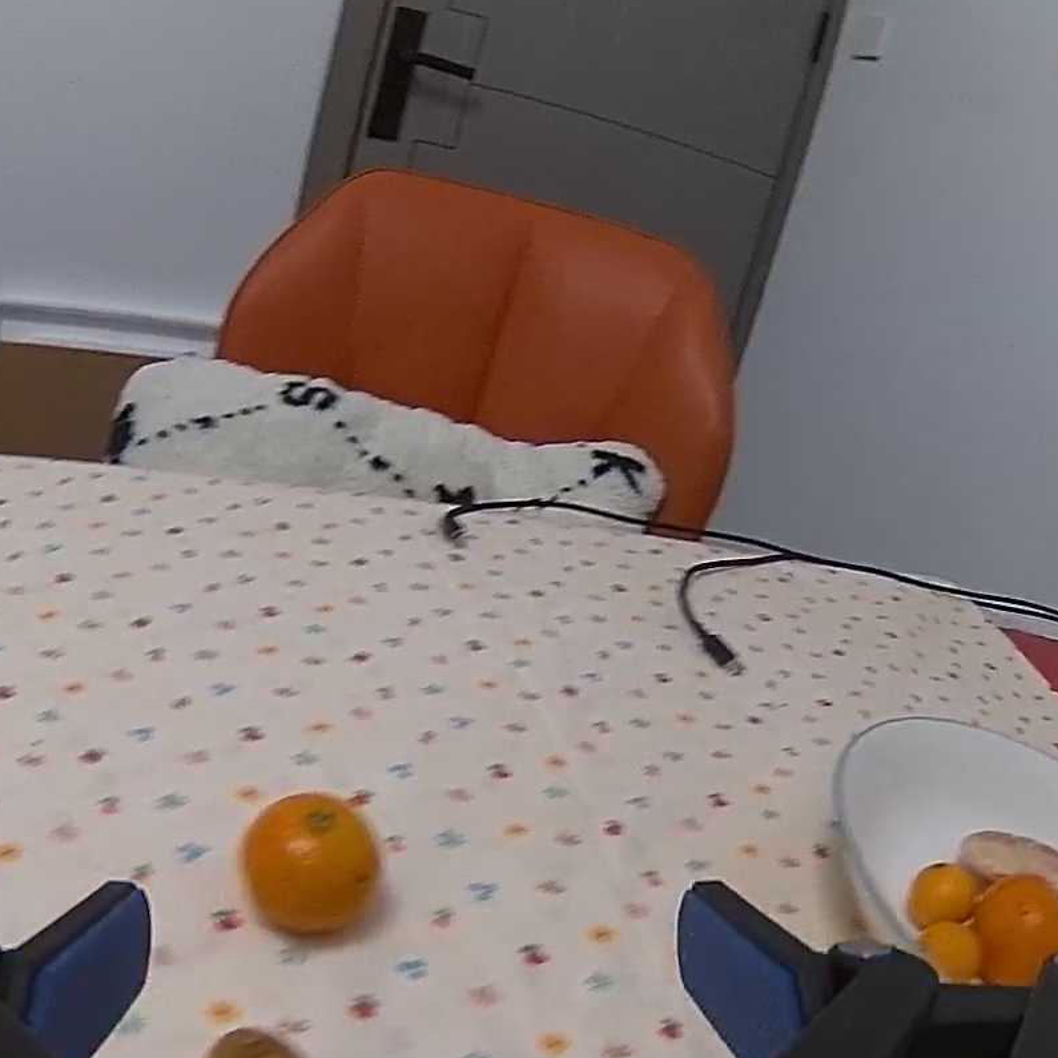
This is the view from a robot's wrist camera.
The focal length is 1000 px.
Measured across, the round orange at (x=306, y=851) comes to 36mm.
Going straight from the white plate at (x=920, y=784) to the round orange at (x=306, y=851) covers 260mm.
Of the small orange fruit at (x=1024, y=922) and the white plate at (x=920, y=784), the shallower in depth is the small orange fruit.
